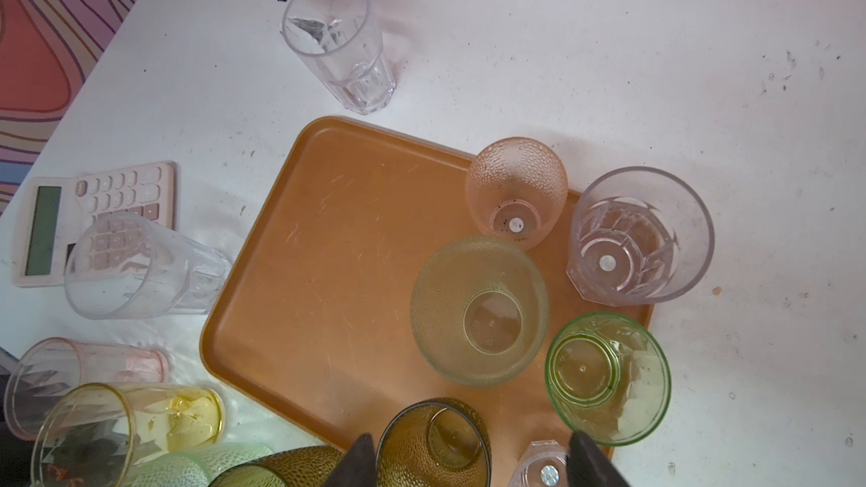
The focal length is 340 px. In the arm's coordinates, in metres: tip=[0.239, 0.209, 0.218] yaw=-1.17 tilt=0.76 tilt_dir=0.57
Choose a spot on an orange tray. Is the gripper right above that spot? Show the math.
Orange tray: pixel (308, 342)
Going straight down, the gripper lands at: (501, 391)
Offset right in the picture ≈ -0.180 m
Offset up in the picture ≈ 0.042 m
Picture right, in the arm's axes = (cos(yaw), sin(yaw)) = (cos(-1.17), sin(-1.17)) = (0.390, -0.921)
Picture up, in the arm's axes = (-sin(yaw), cos(yaw)) = (0.921, 0.390)
Move = offset right * picture right + offset up * picture up = -0.180 * (0.390, -0.921) + 0.042 * (0.921, 0.390) = (-0.032, 0.182) m
New position = tip + move = (0.239, 0.209) + (-0.032, 0.182) = (0.207, 0.391) m
Length of the move = sqrt((-0.032)^2 + 0.182^2) = 0.185 m
Lined up (within 0.02 m)? 0.185 >= 0.02, so no
